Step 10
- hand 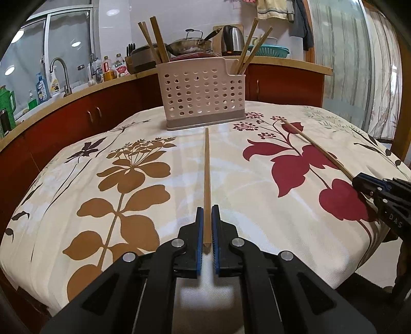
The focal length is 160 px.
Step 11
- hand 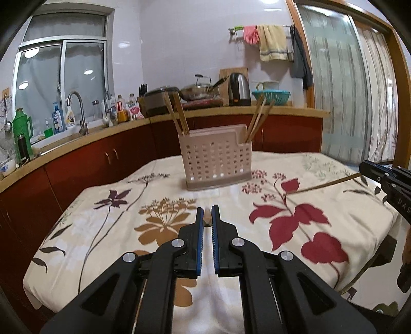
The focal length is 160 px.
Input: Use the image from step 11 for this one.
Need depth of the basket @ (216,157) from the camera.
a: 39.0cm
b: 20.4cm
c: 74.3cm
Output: a
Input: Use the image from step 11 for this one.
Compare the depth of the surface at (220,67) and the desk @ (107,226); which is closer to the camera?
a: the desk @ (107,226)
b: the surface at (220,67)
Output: a
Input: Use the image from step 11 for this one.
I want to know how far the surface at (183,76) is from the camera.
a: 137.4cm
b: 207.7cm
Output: a
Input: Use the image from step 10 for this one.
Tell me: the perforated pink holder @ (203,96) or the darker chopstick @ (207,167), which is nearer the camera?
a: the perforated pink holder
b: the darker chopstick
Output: b
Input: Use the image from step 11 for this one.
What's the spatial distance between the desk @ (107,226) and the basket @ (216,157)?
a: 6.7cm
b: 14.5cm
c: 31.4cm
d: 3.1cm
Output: c
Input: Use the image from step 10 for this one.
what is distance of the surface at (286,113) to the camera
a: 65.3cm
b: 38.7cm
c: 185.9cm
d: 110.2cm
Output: b
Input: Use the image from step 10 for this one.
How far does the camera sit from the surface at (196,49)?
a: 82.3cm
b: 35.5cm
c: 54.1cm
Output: a
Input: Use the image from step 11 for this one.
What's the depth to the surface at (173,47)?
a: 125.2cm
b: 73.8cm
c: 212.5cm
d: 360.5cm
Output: a
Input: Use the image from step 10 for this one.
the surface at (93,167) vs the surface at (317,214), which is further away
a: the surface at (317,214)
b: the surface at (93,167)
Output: b
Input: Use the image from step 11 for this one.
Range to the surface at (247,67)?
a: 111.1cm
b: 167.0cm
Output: a
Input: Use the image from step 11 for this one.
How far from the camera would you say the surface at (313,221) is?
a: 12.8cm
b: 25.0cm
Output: b
